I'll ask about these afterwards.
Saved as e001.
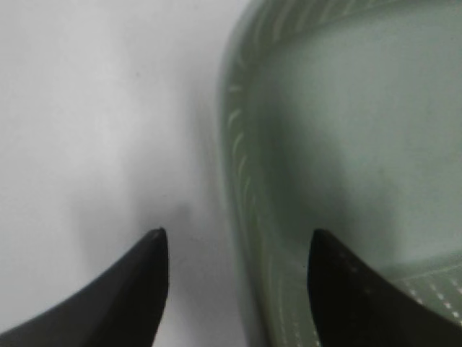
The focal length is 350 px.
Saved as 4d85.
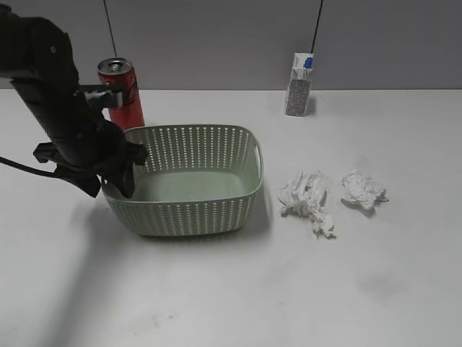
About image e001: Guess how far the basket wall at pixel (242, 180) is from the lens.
About 159 mm
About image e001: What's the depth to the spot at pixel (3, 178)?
About 143 mm
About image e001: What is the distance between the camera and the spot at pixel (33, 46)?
About 135 mm
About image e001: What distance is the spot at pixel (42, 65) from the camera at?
About 137 mm
